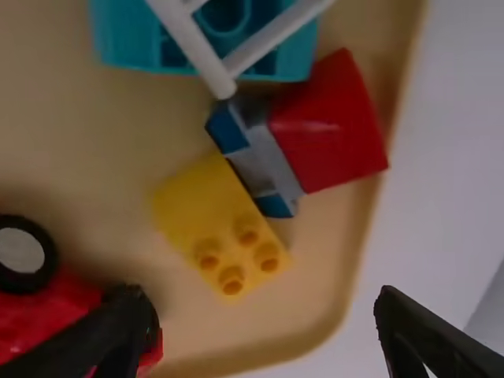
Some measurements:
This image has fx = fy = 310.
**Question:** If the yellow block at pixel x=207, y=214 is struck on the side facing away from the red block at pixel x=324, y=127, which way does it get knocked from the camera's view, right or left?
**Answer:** right

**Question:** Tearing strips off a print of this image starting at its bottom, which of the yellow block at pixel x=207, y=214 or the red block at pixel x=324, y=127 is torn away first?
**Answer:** the yellow block

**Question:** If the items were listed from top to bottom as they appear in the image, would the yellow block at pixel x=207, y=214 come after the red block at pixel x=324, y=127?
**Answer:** yes

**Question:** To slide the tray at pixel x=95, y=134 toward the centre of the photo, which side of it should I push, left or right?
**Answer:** left

